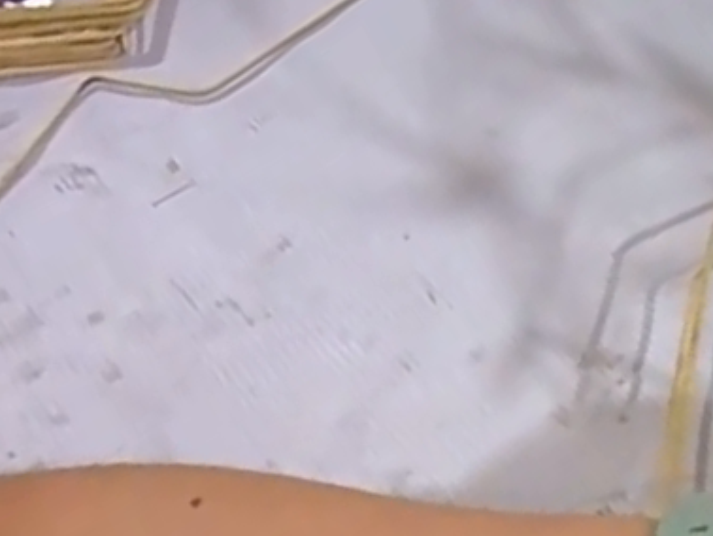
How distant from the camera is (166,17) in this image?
0.526 metres

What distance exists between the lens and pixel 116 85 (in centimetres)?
49.6

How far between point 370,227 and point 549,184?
79 mm

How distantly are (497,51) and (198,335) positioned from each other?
20.3 centimetres

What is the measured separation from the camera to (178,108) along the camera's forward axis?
48.7cm

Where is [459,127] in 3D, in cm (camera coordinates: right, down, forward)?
(4.6, -6.3, 47.2)

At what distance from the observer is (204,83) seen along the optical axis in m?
0.495

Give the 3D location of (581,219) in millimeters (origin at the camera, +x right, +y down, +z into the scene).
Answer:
(92, -20, 433)

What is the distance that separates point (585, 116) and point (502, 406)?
6.12 inches

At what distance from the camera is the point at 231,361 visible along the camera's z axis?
1.310ft

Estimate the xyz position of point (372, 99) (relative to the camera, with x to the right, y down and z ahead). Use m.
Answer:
(0.007, -0.076, 0.481)

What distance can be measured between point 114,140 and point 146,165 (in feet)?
0.072

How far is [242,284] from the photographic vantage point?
42.1cm

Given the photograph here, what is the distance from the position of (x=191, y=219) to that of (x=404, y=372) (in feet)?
0.378

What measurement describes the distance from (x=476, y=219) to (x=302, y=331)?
8.7 centimetres

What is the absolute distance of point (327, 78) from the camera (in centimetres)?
49.5

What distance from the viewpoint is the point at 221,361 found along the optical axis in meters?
0.399

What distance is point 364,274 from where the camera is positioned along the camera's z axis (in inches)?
16.60
